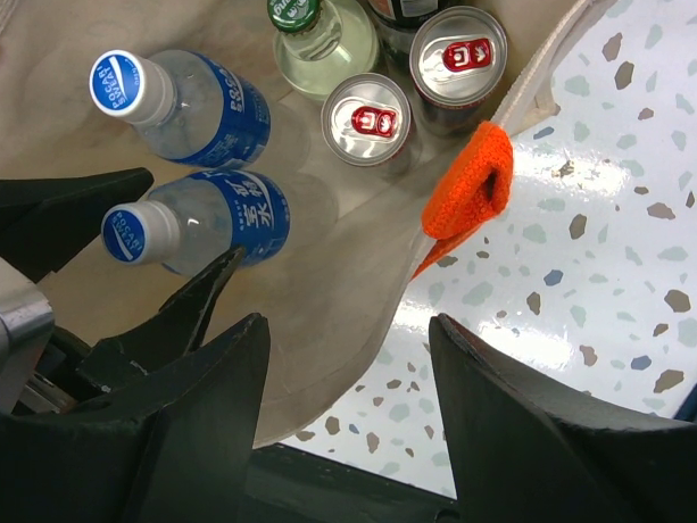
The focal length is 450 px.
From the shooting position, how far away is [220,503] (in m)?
0.095

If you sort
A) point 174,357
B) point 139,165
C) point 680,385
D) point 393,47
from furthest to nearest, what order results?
1. point 680,385
2. point 139,165
3. point 393,47
4. point 174,357

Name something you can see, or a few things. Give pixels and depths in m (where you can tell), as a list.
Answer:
- table [615, 215]: 0.354 m
- orange handle [473, 187]

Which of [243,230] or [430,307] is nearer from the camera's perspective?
[243,230]

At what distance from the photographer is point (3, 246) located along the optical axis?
0.164 metres

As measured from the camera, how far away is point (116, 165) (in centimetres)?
31.2

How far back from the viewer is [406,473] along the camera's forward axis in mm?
418

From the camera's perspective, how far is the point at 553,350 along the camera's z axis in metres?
0.377

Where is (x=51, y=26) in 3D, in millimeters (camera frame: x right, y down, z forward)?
(-135, -107, 203)

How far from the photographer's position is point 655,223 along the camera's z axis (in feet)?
1.146

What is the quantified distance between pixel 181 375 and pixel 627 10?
1.333ft

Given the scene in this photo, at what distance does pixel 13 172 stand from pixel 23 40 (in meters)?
0.074

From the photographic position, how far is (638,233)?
35.3 centimetres

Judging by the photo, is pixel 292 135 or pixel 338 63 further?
pixel 292 135

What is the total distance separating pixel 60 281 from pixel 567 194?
36.2 centimetres

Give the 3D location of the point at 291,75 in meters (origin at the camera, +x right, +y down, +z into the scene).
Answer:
(-0.035, -0.114, 0.276)

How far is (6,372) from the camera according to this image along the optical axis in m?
0.115

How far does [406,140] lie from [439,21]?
65mm
